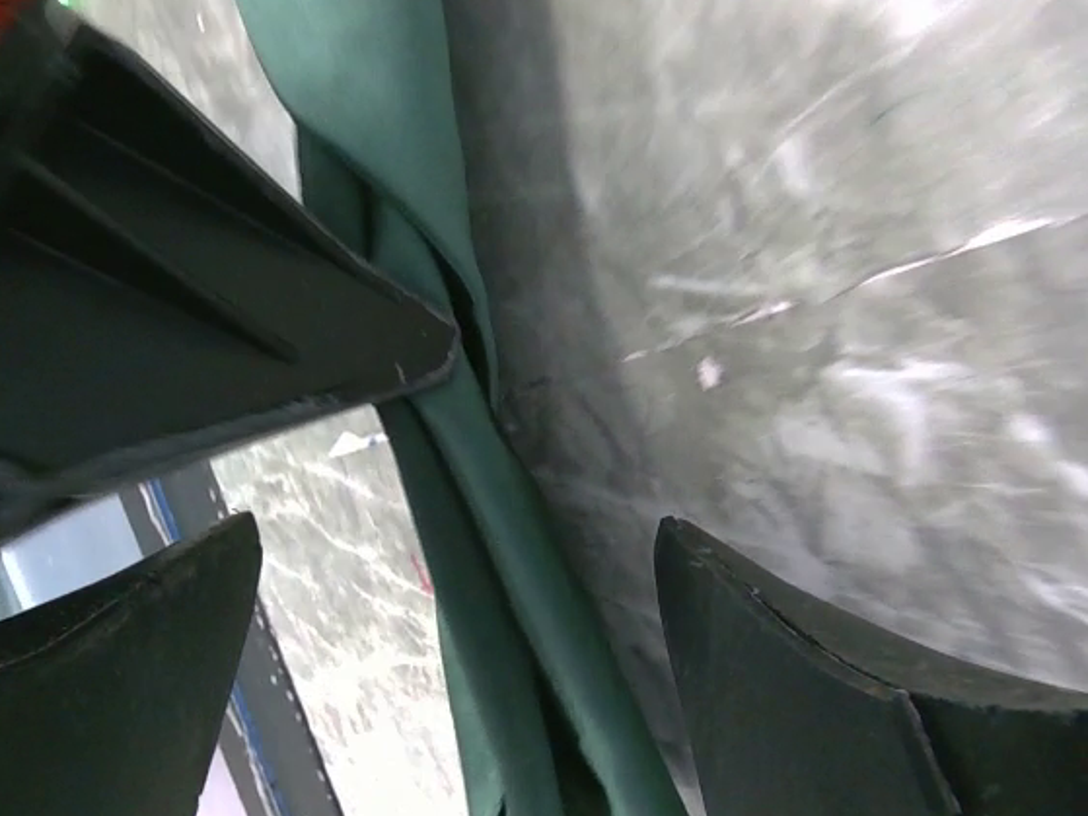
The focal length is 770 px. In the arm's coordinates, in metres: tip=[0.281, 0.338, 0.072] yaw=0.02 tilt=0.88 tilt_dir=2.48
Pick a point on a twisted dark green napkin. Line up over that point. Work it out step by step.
Twisted dark green napkin: pixel (553, 739)
Spot straight below the gripper: (492, 517)
Gap right in the picture ≈ 0.011 m
Gap up in the picture ≈ -0.056 m
Picture right, in the arm's axes = (cos(yaw), sin(yaw)) = (cos(0.02), sin(0.02)) = (1.000, 0.020)
Picture up, in the arm's axes = (-sin(yaw), cos(yaw)) = (-0.020, 1.000)
Move = gap right × picture right + gap up × picture up = 0.011 × (1.000, 0.020) + (-0.056) × (-0.020, 1.000) = (0.012, -0.056) m
New position = tip + move = (0.281, 0.338) + (0.012, -0.056) = (0.293, 0.282) m
Distance to move = √(0.012² + (-0.056)²) = 0.057 m
Lined up before the move (within 0.02 m)? 0.057 ≥ 0.02, so no
